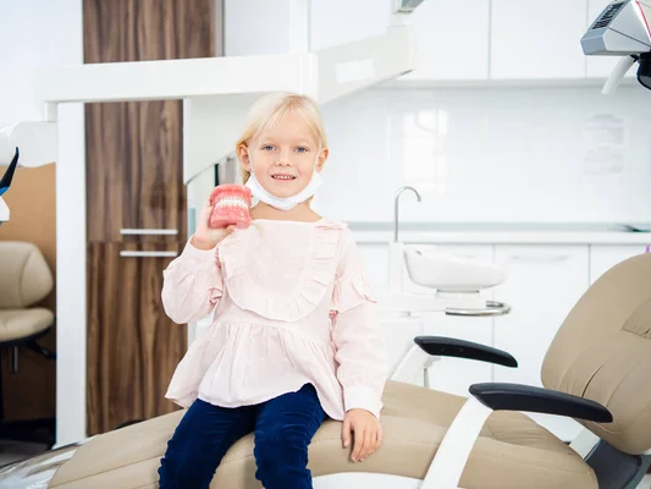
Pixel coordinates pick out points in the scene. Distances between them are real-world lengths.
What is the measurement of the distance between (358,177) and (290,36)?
77 cm

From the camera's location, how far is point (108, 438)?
1.40 metres

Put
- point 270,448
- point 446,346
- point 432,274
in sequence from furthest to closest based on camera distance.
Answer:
point 432,274 > point 446,346 > point 270,448

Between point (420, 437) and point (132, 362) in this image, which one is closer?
point (420, 437)

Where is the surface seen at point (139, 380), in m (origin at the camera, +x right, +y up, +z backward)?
(-0.75, -0.55, -2.95)

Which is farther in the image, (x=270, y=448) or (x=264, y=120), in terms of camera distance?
(x=264, y=120)

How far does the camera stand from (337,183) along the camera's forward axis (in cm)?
366

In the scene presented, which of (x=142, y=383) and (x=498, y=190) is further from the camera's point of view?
(x=498, y=190)

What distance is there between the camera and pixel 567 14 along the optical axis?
3.23 meters

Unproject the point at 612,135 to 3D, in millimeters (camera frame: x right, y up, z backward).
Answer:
(1416, 539, -3613)

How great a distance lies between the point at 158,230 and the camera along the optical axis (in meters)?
2.88

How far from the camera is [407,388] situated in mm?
1717

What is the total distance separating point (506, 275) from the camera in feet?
6.73

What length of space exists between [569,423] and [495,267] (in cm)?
133

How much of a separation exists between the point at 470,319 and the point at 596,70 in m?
1.24

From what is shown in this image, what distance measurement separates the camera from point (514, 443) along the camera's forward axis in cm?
150

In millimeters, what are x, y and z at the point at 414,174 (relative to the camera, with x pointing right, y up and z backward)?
(449, 354, -3680)

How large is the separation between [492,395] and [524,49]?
2.39 meters

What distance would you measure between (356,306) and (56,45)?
2.11 meters

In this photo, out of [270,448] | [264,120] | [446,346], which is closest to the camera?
[270,448]

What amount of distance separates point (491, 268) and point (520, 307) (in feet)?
3.86

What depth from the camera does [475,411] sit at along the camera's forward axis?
1.24 meters

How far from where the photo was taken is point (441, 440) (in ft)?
4.08
